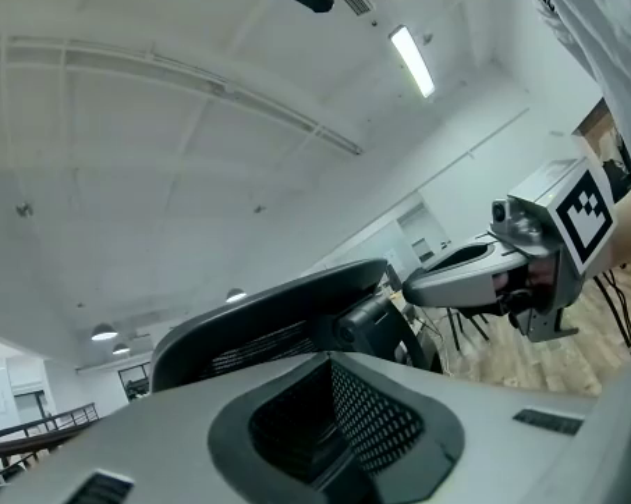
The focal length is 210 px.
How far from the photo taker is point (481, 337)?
5.914 ft

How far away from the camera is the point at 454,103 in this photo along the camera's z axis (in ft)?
8.286

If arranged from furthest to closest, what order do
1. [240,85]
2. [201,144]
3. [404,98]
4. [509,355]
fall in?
[404,98], [201,144], [240,85], [509,355]

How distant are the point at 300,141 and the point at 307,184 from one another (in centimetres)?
116.5

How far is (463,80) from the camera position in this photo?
2329 mm

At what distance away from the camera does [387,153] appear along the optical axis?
10.957 ft

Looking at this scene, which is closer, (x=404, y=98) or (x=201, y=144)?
(x=201, y=144)

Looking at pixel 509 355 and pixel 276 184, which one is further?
pixel 276 184

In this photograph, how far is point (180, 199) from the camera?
3.096 metres

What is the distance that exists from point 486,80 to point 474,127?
887 mm

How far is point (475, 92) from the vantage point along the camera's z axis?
2279 mm

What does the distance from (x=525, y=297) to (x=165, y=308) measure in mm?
7372

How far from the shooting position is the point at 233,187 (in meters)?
3.420

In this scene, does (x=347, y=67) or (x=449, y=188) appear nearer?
(x=347, y=67)

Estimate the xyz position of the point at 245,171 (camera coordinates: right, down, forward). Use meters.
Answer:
(-1.149, -1.300, 3.241)

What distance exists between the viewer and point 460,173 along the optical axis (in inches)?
108.73

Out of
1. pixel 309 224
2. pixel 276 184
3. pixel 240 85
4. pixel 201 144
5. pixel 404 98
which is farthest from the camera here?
pixel 309 224

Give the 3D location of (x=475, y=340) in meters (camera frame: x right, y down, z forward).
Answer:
(1.731, 0.988, 1.828)

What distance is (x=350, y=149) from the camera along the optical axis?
3.497 m

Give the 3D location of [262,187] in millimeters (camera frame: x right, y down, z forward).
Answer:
(-986, -1190, 3743)

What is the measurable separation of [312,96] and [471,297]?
3023mm

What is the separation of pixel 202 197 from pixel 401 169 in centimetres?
341.4

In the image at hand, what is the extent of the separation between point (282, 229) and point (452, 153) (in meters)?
3.763
